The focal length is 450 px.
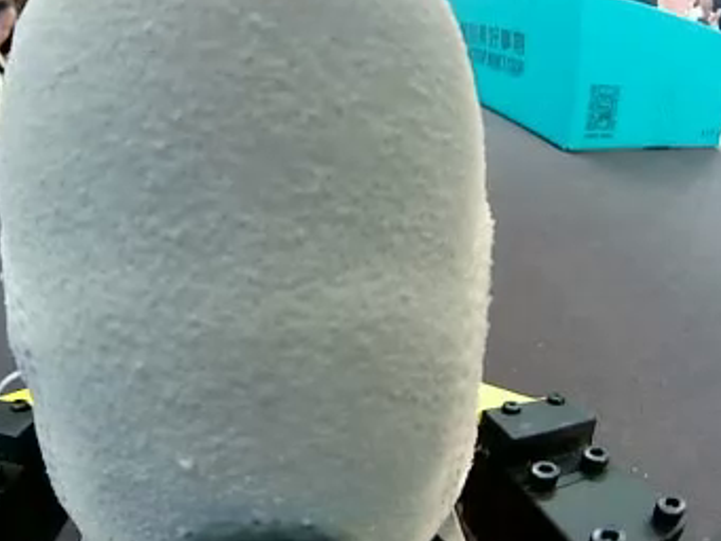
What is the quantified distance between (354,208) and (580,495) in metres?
0.06

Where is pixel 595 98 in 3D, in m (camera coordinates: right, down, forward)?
(0.212, -0.138, 0.329)

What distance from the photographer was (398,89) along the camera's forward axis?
0.162ft

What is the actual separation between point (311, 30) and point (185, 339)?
3.7 cm

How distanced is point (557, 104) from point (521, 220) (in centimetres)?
17.8

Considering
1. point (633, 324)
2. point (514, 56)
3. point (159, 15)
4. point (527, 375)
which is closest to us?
point (159, 15)

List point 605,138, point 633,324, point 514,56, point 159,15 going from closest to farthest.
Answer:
point 159,15 → point 633,324 → point 605,138 → point 514,56

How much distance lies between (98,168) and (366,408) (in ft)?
0.14

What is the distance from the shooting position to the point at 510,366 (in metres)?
0.15

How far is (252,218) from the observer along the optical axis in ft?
0.15

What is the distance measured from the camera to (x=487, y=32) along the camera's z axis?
42.4 cm

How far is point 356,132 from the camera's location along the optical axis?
4.8 cm

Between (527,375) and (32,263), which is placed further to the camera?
(527,375)

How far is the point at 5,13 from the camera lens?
1.12 meters

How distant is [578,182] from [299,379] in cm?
30.8

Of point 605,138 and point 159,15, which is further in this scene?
point 605,138

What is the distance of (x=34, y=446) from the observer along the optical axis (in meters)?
0.06

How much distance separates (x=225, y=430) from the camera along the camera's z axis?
47 millimetres

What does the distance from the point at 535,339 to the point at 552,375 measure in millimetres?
19

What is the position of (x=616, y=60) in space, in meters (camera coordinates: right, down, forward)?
(0.237, -0.170, 0.315)

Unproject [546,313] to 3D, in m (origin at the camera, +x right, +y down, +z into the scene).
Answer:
(0.080, 0.020, 0.178)

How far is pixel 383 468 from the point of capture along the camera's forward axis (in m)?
0.06

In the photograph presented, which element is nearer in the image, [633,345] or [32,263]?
[32,263]
